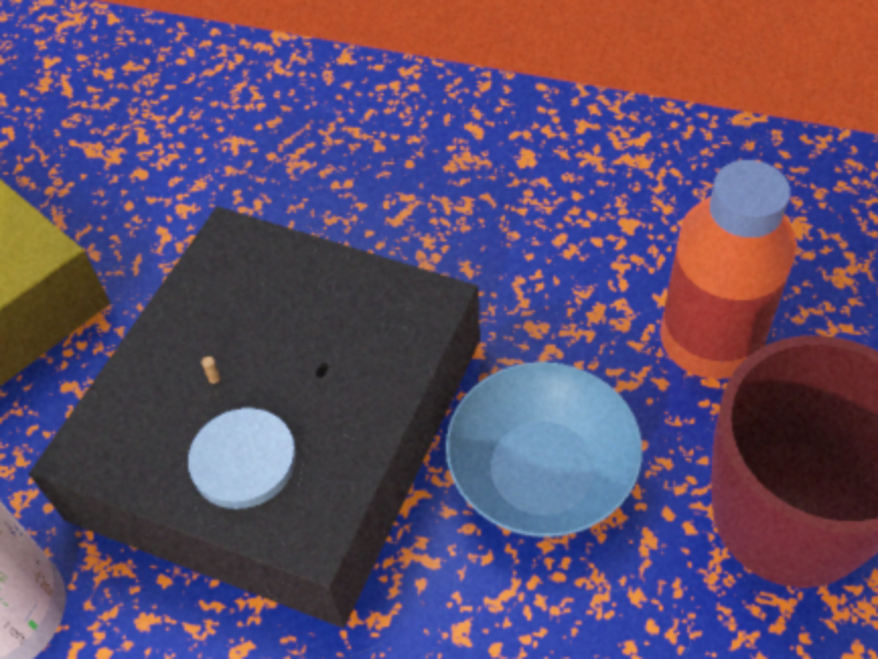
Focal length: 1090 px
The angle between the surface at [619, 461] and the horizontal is 46°.
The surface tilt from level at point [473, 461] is 43°.
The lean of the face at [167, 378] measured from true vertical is 90°.
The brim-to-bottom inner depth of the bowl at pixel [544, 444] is 2.0 cm.
